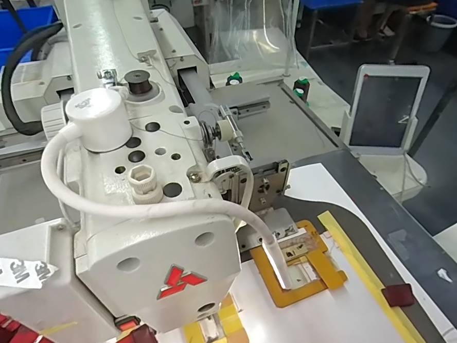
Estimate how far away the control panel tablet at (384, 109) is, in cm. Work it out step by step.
Endpoints: (427, 66), (354, 152)
Actual size ≈ 26.2 cm
Apparent size = √((427 − 354)² + (152 − 66)²) = 113 px
Focal length ≈ 290 px
Distance from the camera = focal length × actual size ÷ apparent size = 290 × 26.2 ÷ 113 = 67.2 cm
